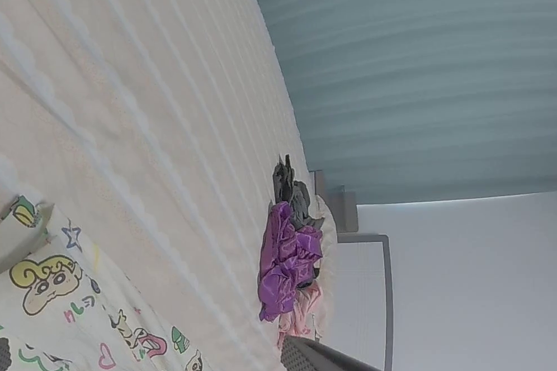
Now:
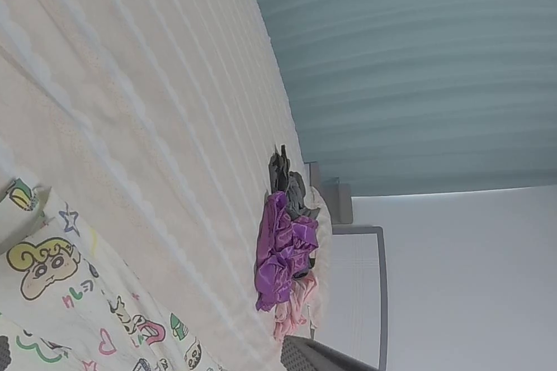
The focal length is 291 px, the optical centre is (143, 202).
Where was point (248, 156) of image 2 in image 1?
[252, 167]
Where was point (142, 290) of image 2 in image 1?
[143, 304]
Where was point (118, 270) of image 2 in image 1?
[119, 284]
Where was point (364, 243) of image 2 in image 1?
[370, 252]
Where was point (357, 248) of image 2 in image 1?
[363, 256]
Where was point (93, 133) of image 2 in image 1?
[96, 149]
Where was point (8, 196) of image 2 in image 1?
[12, 213]
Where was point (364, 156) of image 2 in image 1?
[370, 164]
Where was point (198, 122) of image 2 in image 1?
[201, 135]
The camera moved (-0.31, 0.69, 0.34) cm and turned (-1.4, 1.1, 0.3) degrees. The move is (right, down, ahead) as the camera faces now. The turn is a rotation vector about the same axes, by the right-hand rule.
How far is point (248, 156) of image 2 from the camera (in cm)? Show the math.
Match in image 1: (252, 167)
Lens distortion: small
Without the rotation = (252, 167) rotated by (1.4, -1.1, -0.3) degrees = (246, 159)
Parallax in y = 159 - 156 = 3 px, too small to triangulate
Estimated depth ≈ 60.3 cm
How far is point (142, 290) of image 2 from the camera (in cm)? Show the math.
Match in image 1: (143, 304)
Lens distortion: small
Without the rotation = (143, 304) rotated by (1.4, -1.1, -0.3) degrees = (138, 296)
Parallax in y = 296 - 290 = 6 px, too small to triangulate
Estimated depth ≈ 26.4 cm
